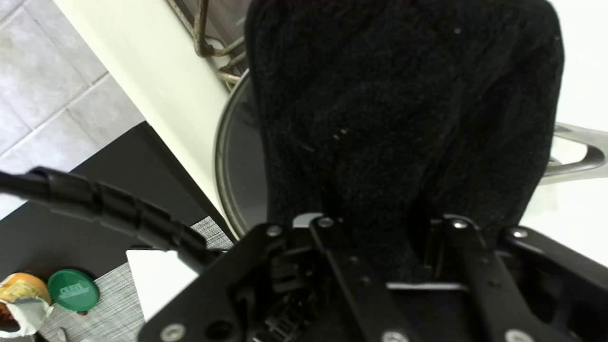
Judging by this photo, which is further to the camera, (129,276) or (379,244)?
(129,276)

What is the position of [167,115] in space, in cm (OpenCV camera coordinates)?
(-12.4, -5.1, 31.1)

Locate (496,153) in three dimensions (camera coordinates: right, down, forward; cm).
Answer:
(8.0, -0.8, 14.7)

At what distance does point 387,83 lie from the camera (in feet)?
0.414

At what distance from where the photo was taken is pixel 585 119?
0.990 feet

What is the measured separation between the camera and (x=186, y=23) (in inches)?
11.08

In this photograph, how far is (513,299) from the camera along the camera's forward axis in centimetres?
8.2

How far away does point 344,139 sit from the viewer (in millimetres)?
135

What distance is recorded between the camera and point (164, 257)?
571 millimetres

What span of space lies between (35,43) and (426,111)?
1462mm

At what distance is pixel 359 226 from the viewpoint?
0.147 metres

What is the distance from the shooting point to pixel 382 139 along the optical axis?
133mm

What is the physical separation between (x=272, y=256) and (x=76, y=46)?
136.5cm

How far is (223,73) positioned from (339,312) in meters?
0.251

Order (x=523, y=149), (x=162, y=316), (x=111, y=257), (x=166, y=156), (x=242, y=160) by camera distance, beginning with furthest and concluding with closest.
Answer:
(x=111, y=257), (x=166, y=156), (x=242, y=160), (x=523, y=149), (x=162, y=316)

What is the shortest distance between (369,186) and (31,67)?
1478 millimetres

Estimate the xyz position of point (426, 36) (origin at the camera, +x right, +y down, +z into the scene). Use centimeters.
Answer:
(4.1, -4.7, 12.1)

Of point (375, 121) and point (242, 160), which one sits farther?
point (242, 160)

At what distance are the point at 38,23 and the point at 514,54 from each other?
4.777ft

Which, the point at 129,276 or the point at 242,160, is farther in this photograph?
the point at 129,276

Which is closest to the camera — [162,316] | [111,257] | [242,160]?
[162,316]

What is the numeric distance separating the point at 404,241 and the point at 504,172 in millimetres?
52

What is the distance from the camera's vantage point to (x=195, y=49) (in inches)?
10.83
